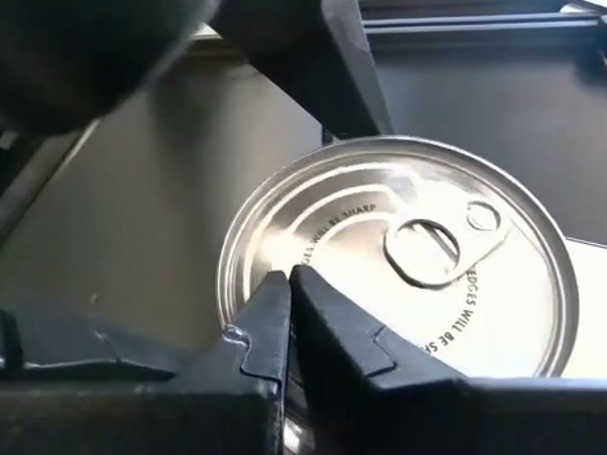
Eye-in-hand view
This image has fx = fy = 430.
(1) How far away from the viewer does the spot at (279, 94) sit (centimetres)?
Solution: 30.2 centimetres.
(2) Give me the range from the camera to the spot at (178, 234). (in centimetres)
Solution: 23.9 centimetres.
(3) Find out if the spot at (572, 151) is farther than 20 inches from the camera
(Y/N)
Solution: N.
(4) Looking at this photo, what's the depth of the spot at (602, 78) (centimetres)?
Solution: 29.0 centimetres.
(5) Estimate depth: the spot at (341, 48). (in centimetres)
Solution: 12.3 centimetres.
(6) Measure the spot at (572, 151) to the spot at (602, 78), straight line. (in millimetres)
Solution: 72 millimetres.
